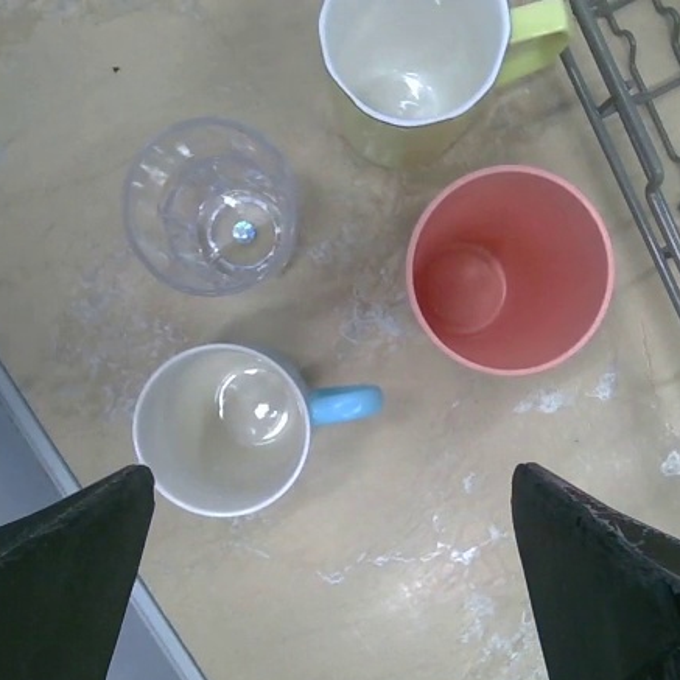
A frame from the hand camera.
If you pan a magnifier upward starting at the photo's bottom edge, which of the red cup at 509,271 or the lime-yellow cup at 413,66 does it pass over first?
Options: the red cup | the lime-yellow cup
the red cup
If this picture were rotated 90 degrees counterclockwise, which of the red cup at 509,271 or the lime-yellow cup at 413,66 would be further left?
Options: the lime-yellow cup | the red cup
the lime-yellow cup
